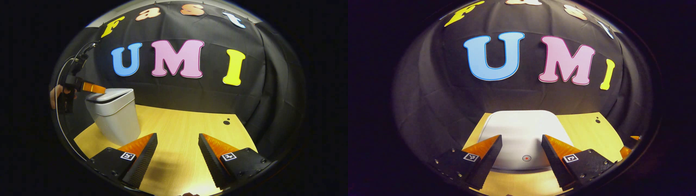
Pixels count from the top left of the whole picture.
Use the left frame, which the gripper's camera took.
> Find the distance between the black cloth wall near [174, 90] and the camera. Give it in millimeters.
658 mm
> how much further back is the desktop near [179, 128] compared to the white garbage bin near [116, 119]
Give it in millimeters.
284 mm
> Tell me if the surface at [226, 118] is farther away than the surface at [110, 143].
Yes
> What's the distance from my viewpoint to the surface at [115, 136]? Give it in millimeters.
282 mm
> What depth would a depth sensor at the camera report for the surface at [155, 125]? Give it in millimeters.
560 mm
